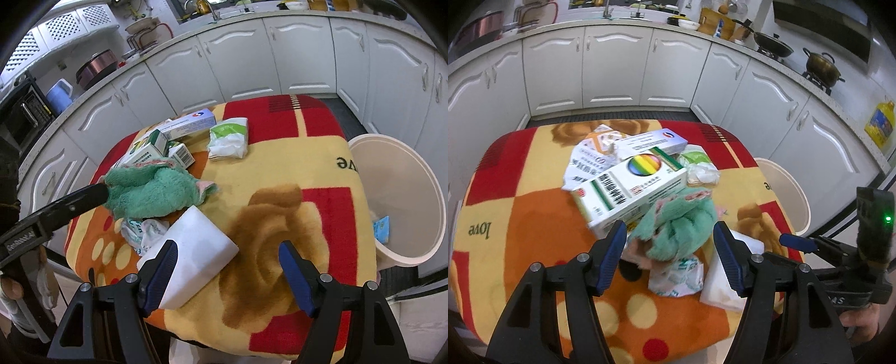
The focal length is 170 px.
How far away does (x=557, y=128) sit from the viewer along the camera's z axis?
0.274 meters

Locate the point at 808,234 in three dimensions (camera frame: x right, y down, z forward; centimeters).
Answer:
(65.1, 24.0, 58.8)

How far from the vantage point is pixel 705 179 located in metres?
0.246

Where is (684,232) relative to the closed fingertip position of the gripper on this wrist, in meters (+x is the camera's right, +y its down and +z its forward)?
(0.013, 0.007, 0.011)

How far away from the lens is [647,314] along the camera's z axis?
134 mm

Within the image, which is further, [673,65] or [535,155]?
[673,65]

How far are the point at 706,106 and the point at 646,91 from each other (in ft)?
1.600

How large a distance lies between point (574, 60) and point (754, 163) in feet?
3.976

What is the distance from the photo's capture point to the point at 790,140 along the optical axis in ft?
2.122

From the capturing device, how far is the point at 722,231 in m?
0.101

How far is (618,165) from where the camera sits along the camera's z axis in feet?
0.544

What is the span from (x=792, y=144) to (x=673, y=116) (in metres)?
0.987

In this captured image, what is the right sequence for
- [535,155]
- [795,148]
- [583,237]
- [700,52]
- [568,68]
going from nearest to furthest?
[583,237]
[535,155]
[795,148]
[568,68]
[700,52]

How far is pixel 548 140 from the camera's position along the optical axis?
0.248 m

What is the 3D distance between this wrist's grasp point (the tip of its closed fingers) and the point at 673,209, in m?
0.015

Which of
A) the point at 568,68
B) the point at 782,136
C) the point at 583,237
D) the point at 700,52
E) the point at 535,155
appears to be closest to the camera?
the point at 583,237

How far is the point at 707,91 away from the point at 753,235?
4.121 feet

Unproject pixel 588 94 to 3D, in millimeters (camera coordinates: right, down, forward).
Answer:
(-604, -656, 1053)

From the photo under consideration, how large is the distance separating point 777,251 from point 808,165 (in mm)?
610

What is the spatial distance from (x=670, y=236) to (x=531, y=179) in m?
0.221

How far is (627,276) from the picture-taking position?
0.156 m

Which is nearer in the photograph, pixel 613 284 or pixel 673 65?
pixel 613 284

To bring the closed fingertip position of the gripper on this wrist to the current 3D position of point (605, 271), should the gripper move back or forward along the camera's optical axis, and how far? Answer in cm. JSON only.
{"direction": "back", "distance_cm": 5.7}

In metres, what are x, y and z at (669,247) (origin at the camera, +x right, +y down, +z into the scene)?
(0.000, 0.046, 0.119)

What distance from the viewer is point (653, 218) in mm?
114

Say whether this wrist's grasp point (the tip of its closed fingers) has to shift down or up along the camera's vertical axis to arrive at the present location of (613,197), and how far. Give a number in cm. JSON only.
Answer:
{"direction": "up", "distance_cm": 2.3}

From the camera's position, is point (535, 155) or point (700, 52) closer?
point (535, 155)
